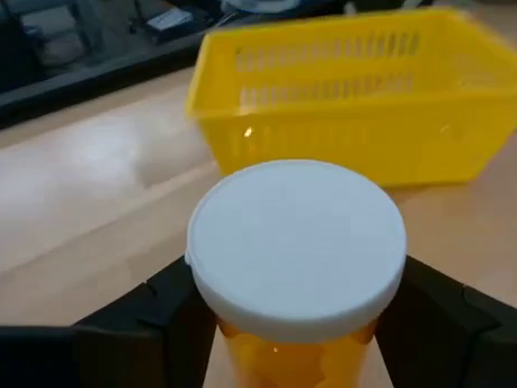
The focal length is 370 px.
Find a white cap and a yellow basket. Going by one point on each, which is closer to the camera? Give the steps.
White cap: pixel (295, 230), depth ≈ 7.0 cm
Yellow basket: pixel (379, 104), depth ≈ 14.1 cm
Compare the depths: 7.0 < 14.1
Closer to the camera: white cap
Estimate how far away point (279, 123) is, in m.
0.149
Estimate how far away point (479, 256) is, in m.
0.151
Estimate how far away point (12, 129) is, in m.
0.279
